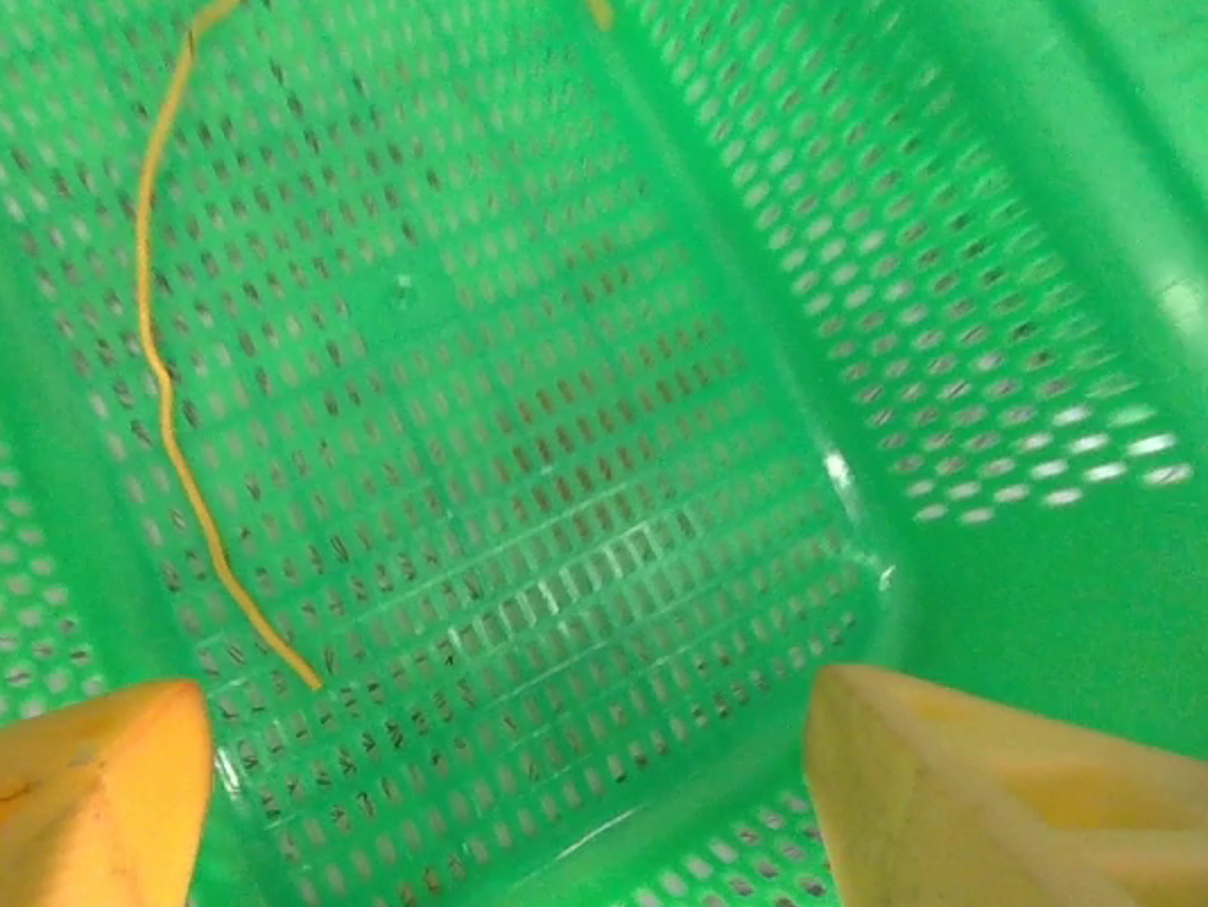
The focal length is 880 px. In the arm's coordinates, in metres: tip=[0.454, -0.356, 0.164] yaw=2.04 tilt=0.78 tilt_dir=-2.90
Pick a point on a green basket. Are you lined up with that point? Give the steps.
Green basket: pixel (718, 347)
Going straight down, the gripper lands at: (394, 690)
Error right in the picture ≈ 0.092 m
Error up in the picture ≈ 0.093 m
Picture right, in the arm's axes = (cos(yaw), sin(yaw)) = (cos(2.04), sin(2.04)) = (-0.452, 0.892)
Picture up, in the arm's axes = (-sin(yaw), cos(yaw)) = (-0.892, -0.452)
Move = error right * picture right + error up * picture up = 0.092 * (-0.452, 0.892) + 0.093 * (-0.892, -0.452) = (-0.125, 0.040) m
New position = tip + move = (0.454, -0.356) + (-0.125, 0.040) = (0.329, -0.316) m
Length of the move = sqrt((-0.125)^2 + 0.040^2) = 0.131 m
Lined up (within 0.02 m)? 0.131 >= 0.02, so no
